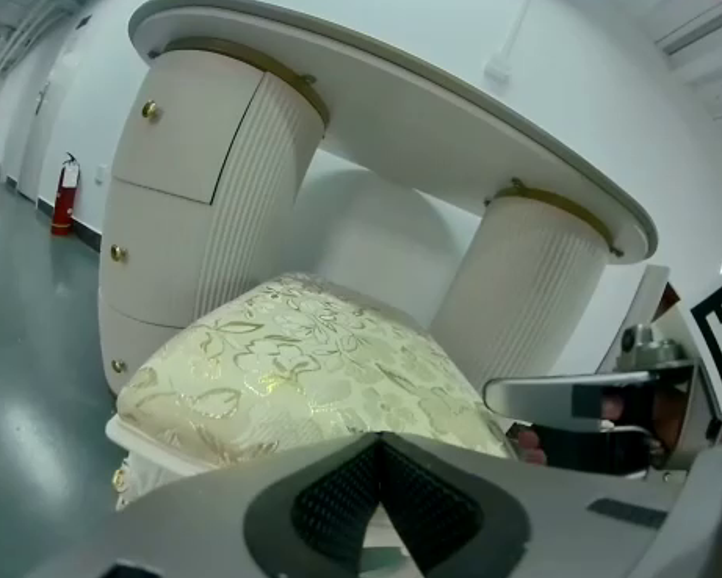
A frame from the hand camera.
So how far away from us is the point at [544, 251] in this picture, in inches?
13.4 in.

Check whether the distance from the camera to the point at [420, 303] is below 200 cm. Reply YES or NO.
YES.

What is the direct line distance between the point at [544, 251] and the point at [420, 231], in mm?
479 mm.

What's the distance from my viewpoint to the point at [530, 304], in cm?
35.5 cm.

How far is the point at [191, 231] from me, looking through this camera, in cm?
39.4 cm.

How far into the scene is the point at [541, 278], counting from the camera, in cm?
34.5 cm.

